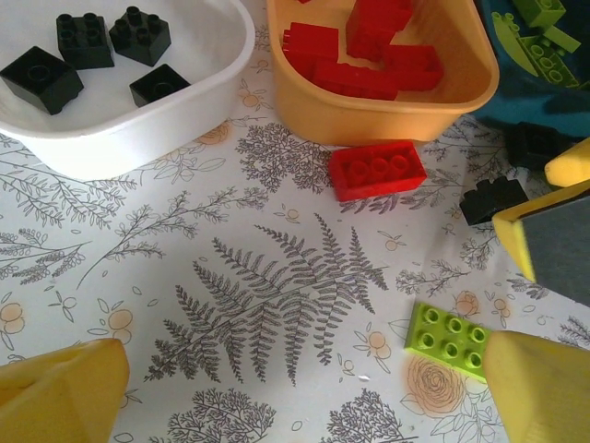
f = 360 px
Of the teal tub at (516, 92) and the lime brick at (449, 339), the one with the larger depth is the teal tub.
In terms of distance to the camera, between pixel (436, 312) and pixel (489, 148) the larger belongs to pixel (489, 148).
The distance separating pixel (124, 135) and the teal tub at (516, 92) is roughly 27.6 cm.
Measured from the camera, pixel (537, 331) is 24.9 cm away.
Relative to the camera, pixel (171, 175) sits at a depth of 24.8 cm.
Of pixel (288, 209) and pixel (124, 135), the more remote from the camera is pixel (288, 209).
